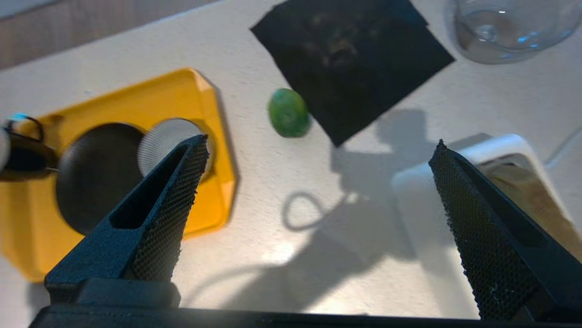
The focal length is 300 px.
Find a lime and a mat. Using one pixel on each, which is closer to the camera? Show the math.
Lime: pixel (288, 113), depth ≈ 44.0 cm
Mat: pixel (349, 55), depth ≈ 48.8 cm
Comparison: 44.0 < 48.8
Answer: lime
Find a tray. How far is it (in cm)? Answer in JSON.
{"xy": [27, 246], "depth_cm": 51.4}
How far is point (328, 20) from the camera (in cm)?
49.6
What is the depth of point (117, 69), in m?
0.549
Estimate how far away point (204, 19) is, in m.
0.535
